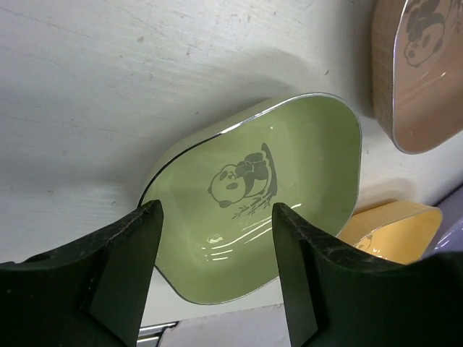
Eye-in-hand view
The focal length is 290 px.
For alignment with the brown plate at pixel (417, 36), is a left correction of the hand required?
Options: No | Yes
No
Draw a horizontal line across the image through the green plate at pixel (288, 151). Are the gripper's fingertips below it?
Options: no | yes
yes
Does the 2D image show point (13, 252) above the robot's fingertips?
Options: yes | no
no
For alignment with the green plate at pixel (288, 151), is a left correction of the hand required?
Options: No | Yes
No
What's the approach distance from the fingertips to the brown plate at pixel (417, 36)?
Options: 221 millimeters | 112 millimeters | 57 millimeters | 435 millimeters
112 millimeters
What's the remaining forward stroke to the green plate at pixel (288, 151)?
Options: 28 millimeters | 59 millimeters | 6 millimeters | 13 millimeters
59 millimeters
